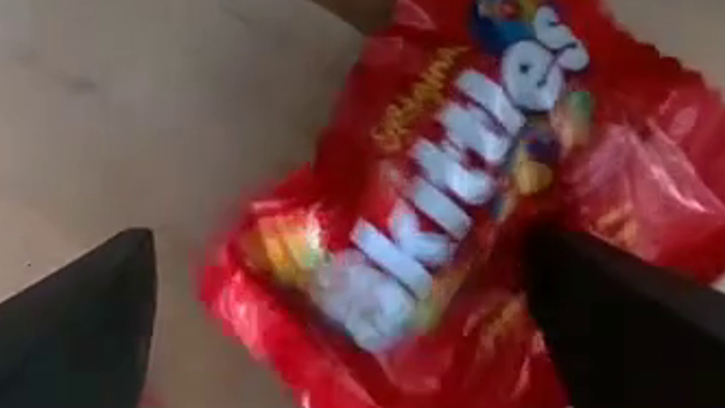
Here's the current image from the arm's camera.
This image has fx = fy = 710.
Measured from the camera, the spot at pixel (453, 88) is 9.2 centimeters away.
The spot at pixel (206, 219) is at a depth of 11.2 centimeters.
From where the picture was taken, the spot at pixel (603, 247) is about 10.1 centimeters away.
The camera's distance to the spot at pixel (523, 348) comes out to 11.0 centimeters.
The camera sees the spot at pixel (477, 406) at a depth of 11.0 centimeters.
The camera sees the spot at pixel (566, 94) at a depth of 9.8 centimeters.
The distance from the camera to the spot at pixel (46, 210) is 11.0 centimeters.
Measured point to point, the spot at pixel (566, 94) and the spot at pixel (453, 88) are 1.7 centimeters apart.
